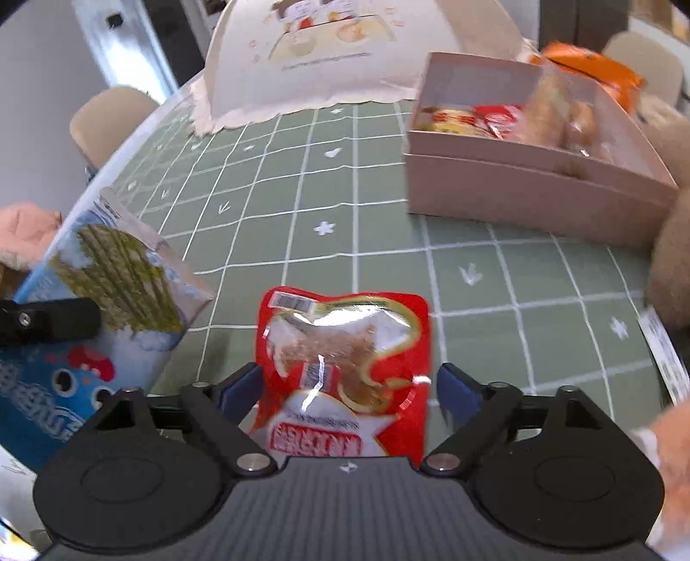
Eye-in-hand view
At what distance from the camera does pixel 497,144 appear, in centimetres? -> approximately 15.7 cm
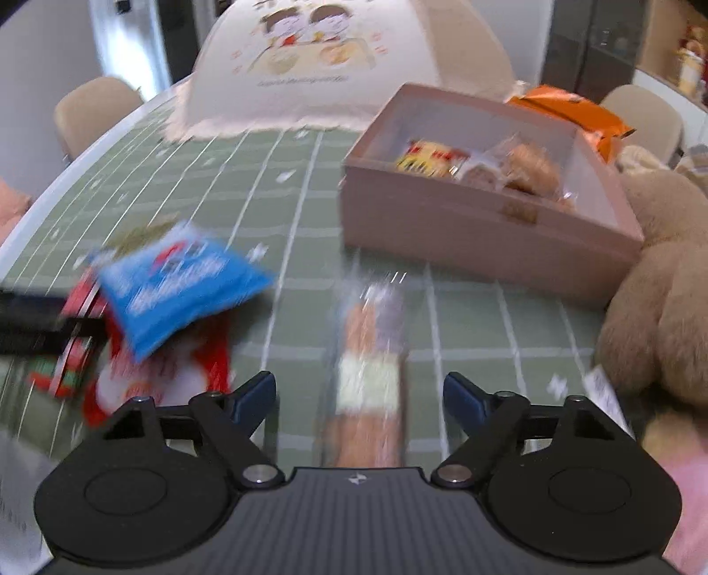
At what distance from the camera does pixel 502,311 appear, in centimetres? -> approximately 19.3 cm
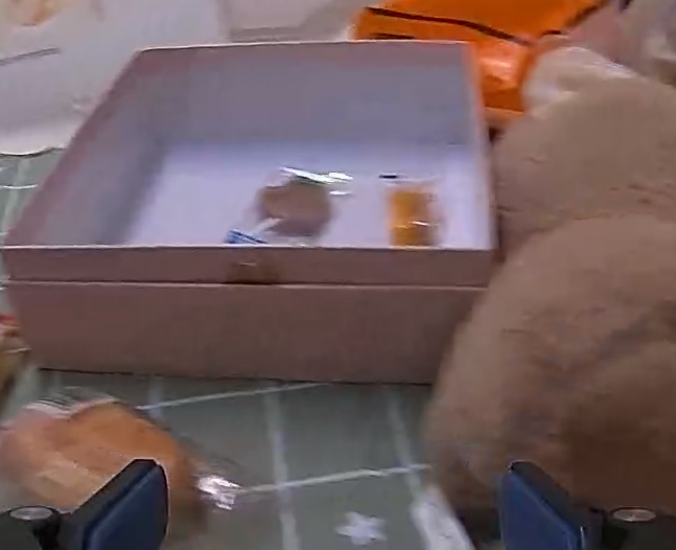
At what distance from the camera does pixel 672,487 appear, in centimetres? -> approximately 17.2 cm
